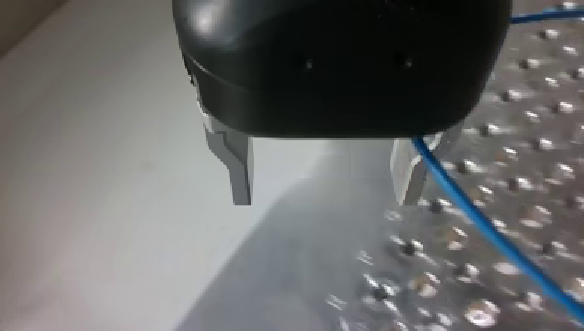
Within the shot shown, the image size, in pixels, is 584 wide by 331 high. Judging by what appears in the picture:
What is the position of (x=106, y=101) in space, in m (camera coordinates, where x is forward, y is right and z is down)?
(0.288, -0.116, -0.040)

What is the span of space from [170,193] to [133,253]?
0.109 ft

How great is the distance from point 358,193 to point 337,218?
1.4cm

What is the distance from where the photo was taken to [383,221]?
0.581 feet

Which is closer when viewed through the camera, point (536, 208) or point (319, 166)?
point (536, 208)

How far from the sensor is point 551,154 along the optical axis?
17.3 centimetres

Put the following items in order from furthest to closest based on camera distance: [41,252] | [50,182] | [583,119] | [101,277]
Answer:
[50,182] → [41,252] → [101,277] → [583,119]

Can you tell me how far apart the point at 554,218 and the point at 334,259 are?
0.254 feet

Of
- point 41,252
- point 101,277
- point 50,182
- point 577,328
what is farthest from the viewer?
point 50,182

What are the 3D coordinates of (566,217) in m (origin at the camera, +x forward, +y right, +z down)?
(0.157, 0.094, 0.018)

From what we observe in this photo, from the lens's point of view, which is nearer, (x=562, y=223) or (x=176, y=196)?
(x=562, y=223)

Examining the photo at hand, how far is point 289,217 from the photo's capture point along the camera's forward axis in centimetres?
19.2

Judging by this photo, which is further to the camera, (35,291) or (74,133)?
(74,133)

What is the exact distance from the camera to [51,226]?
234 millimetres

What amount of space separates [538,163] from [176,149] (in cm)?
16.7

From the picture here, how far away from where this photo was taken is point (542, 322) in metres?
0.140

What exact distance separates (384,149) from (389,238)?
0.043 meters

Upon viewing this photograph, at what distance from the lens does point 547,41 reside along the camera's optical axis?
206 mm

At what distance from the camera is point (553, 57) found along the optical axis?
199 mm

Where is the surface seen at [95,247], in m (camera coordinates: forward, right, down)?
(0.216, -0.093, 0.039)

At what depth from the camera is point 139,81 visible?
11.41 inches

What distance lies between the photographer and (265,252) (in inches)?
7.30
